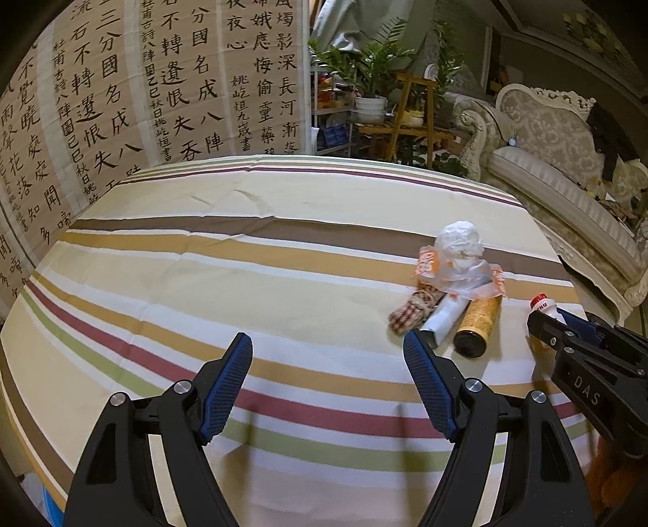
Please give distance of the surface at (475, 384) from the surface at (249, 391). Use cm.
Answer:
Close to 11.3cm.
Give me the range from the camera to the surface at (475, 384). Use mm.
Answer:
It's about 68mm away.
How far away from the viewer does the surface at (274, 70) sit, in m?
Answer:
It's roughly 0.662m from the lens.
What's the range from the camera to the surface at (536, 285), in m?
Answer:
Around 0.174m.
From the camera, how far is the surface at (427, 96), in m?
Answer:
The camera is 0.869m from the surface at (427, 96).
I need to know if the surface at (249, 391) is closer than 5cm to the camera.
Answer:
no
